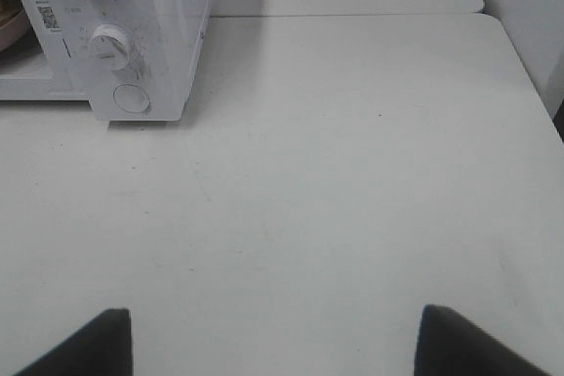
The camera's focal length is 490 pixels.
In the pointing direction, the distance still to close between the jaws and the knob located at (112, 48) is 36.7 centimetres.
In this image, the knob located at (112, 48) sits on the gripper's left.
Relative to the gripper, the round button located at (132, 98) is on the left.
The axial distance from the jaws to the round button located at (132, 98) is 41.5 centimetres.
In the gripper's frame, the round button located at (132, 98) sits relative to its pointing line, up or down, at 0.5 centimetres up.
